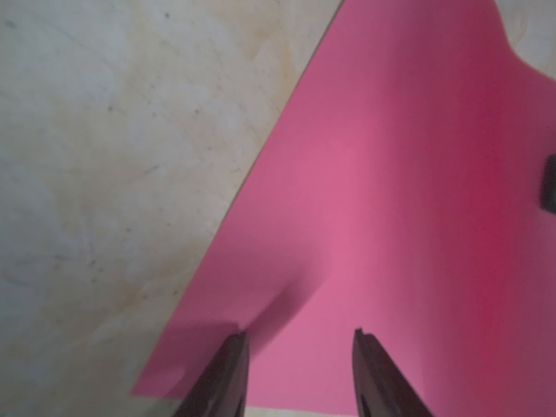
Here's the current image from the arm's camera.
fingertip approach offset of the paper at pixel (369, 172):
3.8 centimetres
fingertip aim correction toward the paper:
right: 3.2 centimetres, up: 4.1 centimetres
